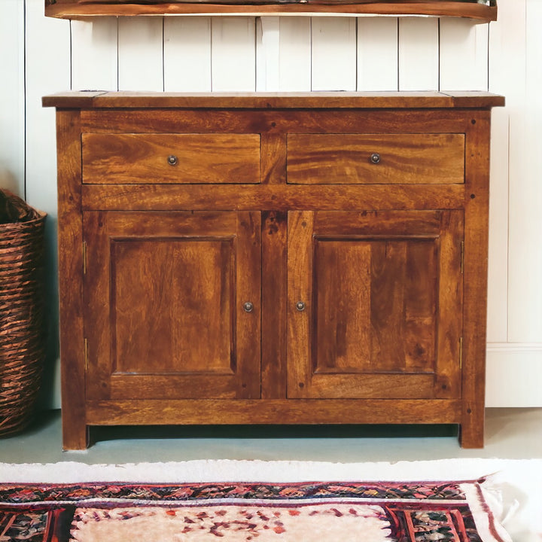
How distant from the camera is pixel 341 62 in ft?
8.80

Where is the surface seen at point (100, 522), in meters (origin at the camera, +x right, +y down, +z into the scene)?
(-0.37, 0.55, 1.88)

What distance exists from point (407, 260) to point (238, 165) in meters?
0.52

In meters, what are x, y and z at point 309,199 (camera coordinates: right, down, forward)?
(0.10, -0.19, 2.29)

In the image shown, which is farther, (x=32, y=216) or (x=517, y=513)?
(x=32, y=216)

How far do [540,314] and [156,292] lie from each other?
49.4 inches

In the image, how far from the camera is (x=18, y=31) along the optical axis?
266cm

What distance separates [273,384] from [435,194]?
2.19 feet

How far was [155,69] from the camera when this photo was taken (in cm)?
268

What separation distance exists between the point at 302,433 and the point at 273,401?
21cm

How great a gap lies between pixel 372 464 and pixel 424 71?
1.22 meters

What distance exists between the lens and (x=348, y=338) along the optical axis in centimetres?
234

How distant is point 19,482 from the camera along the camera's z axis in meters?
2.15

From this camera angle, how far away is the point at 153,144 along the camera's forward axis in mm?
2266

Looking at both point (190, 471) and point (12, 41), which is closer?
point (190, 471)

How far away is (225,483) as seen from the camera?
2111 millimetres

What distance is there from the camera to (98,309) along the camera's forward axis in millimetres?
2324

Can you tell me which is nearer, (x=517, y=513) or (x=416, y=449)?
(x=517, y=513)

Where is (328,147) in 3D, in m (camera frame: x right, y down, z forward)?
(0.15, -0.32, 2.27)

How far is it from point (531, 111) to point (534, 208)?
30 cm

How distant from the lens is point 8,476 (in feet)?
7.16
